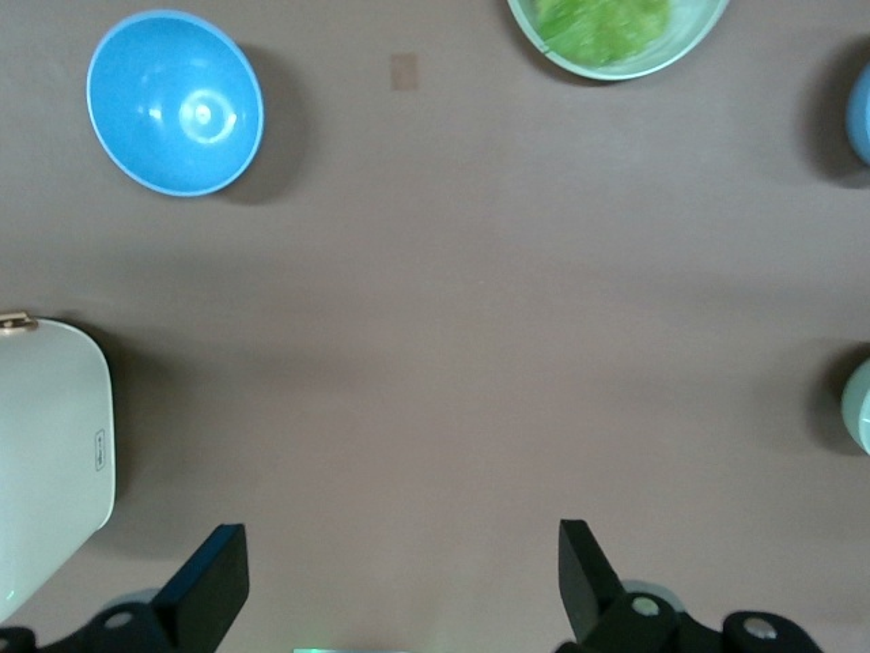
Which way is the blue bowl near (x=173, y=89) from the fingertips, left or right, and how far?
Answer:
0.217 m left.
What vertical offset, in the gripper frame, lies between the blue bowl near (x=173, y=89) and the gripper's approach axis?
Answer:
0.244 m up.
how far ahead of the gripper tips is the blue bowl near (x=173, y=89) along its axis
Answer:
0.304 m.
